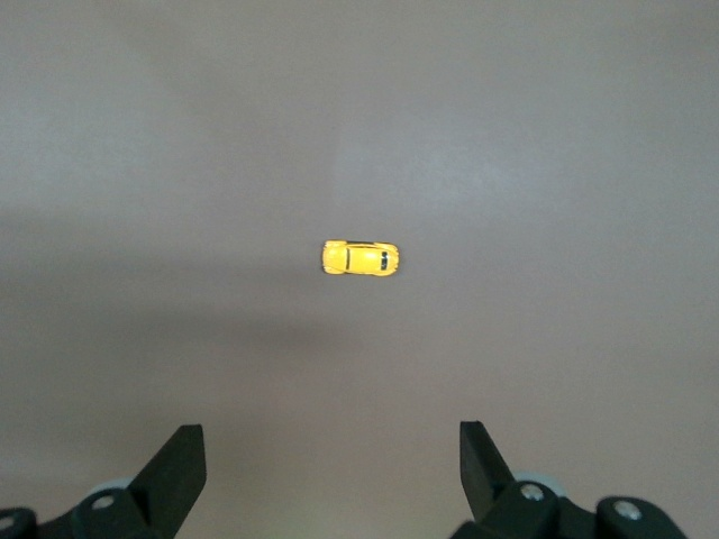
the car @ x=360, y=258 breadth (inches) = 1.7
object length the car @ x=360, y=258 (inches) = 4.2
